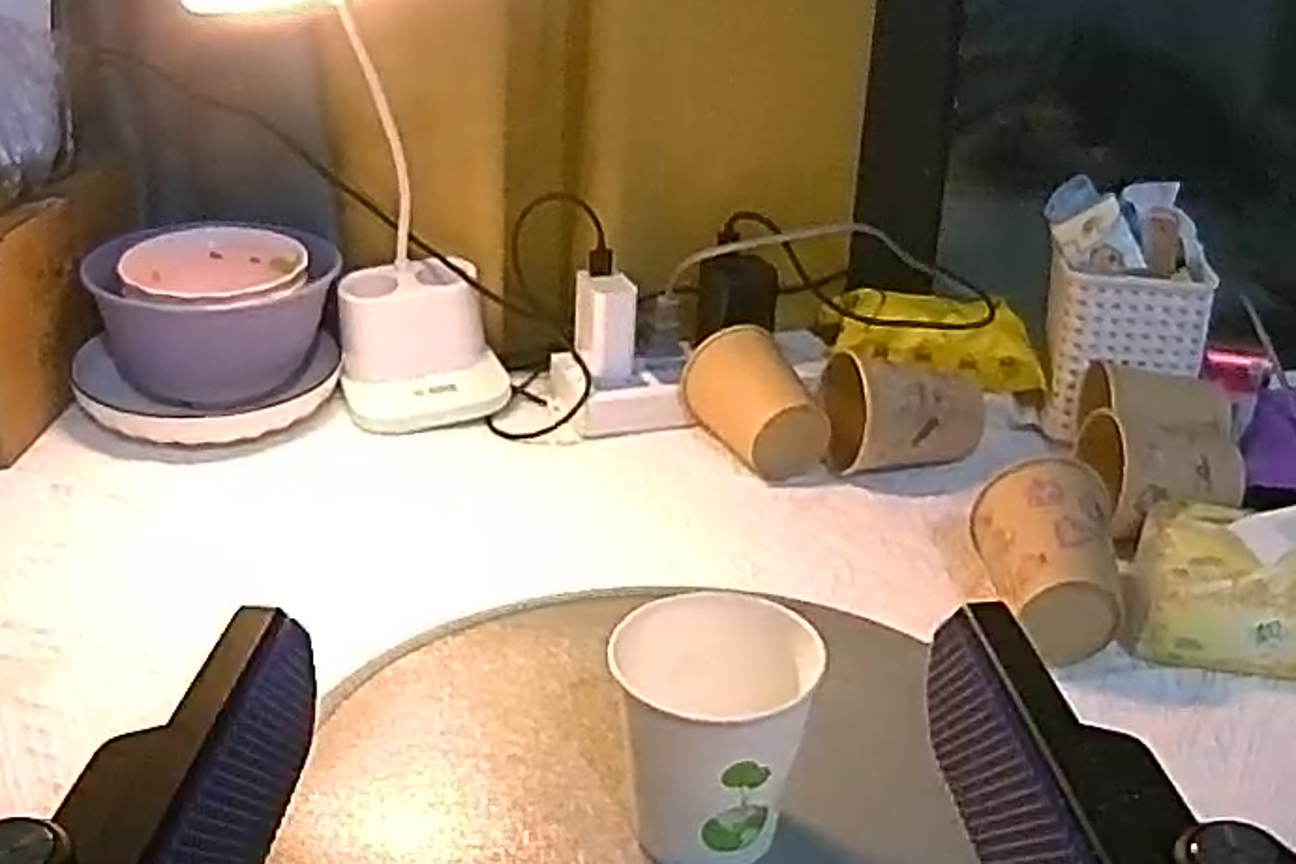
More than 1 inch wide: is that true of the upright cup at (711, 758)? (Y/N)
Y
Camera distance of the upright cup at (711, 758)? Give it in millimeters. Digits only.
346
